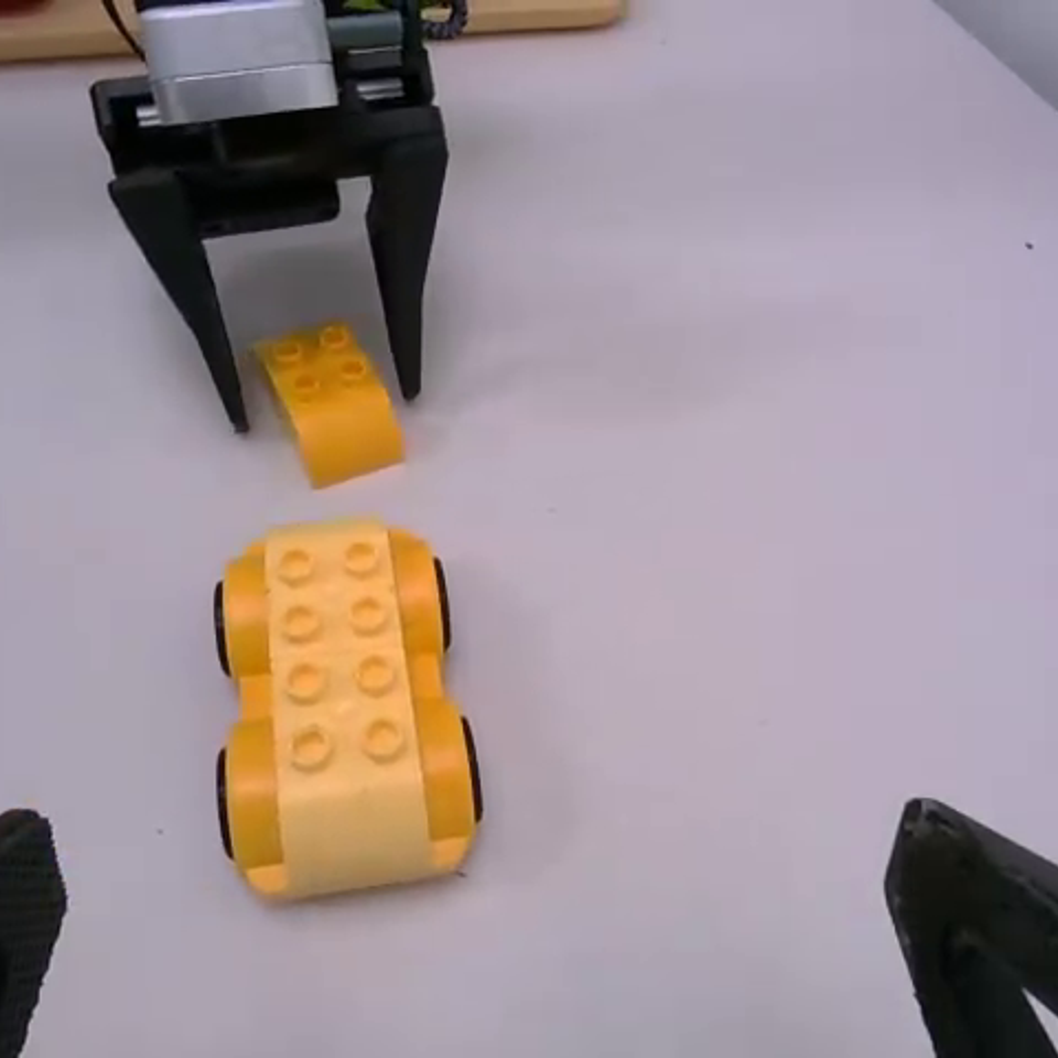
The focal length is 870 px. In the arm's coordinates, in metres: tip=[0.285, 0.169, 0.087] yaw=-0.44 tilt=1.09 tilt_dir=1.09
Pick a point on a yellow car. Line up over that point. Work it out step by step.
Yellow car: pixel (347, 761)
Where the gripper would land: (431, 1016)
Offset right in the image ~ -0.020 m
Offset up in the image ~ 0.045 m
Image right, in the arm's axes = (cos(yaw), sin(yaw)) = (cos(-0.44), sin(-0.44)) = (0.905, -0.426)
Image up, in the arm's axes = (-sin(yaw), cos(yaw)) = (0.426, 0.905)
Move = offset right * image right + offset up * image up = -0.020 * (0.905, -0.426) + 0.045 * (0.426, 0.905) = (0.001, 0.049) m
Goal = tip + move = (0.285, 0.169) + (0.001, 0.049) = (0.286, 0.218) m
Distance to move = sqrt(0.001**2 + 0.049**2) = 0.049 m
Lined up to begin with (within 0.02 m)? 0.049 >= 0.02, so no
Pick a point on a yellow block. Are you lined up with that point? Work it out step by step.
Yellow block: pixel (327, 386)
Where the gripper would land: (431, 1016)
Offset right in the image ~ -0.037 m
Offset up in the image ~ 0.176 m
Image right, in the arm's axes = (cos(yaw), sin(yaw)) = (cos(-0.44), sin(-0.44)) = (0.905, -0.426)
Image up, in the arm's axes = (-sin(yaw), cos(yaw)) = (0.426, 0.905)
Move = offset right * image right + offset up * image up = -0.037 * (0.905, -0.426) + 0.176 * (0.426, 0.905) = (0.041, 0.175) m
Goal = tip + move = (0.285, 0.169) + (0.041, 0.175) = (0.326, 0.344) m
Distance to move = sqrt(0.041**2 + 0.175**2) = 0.180 m
Lined up (within 0.02 m)? 0.180 >= 0.02, so no
